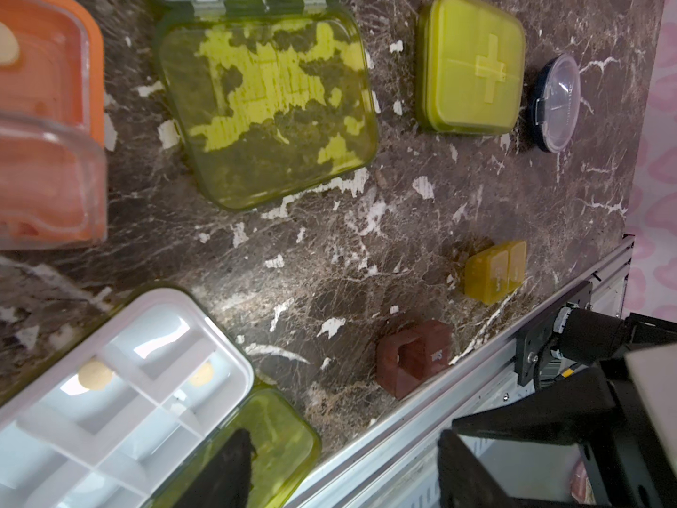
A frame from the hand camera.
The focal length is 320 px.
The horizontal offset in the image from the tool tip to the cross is 3.8 inches to the right.
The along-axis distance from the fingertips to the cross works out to 7.0 inches.
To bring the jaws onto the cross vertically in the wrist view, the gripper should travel 4.1 inches up.
